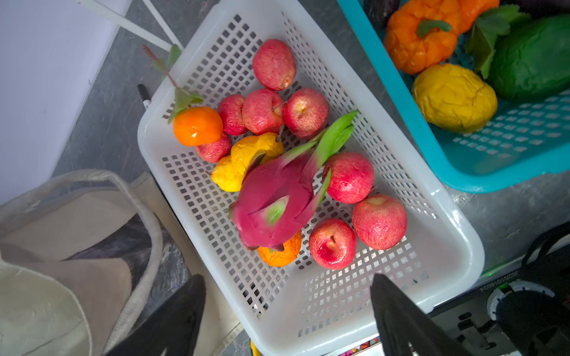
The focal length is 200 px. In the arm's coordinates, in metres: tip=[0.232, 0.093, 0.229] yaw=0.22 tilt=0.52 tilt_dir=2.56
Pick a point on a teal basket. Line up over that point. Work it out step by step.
Teal basket: at (508, 176)
Going straight down, the gripper lands at: (334, 202)
Error right in the image ~ 0.135 m
Error up in the image ~ 0.041 m
Image right, in the arm's axes = (cos(yaw), sin(yaw)) = (cos(0.22), sin(0.22)) = (0.976, 0.218)
Image up, in the arm's axes = (-sin(yaw), cos(yaw)) = (-0.218, 0.976)
Move = error right * image right + error up * image up = 0.135 * (0.976, 0.218) + 0.041 * (-0.218, 0.976) = (0.123, 0.069) m
New position = tip + move = (0.232, 0.093) + (0.123, 0.069) = (0.355, 0.162) m
Distance to move = sqrt(0.123**2 + 0.069**2) = 0.141 m
Lined up already (within 0.02 m)? 0.141 >= 0.02, so no
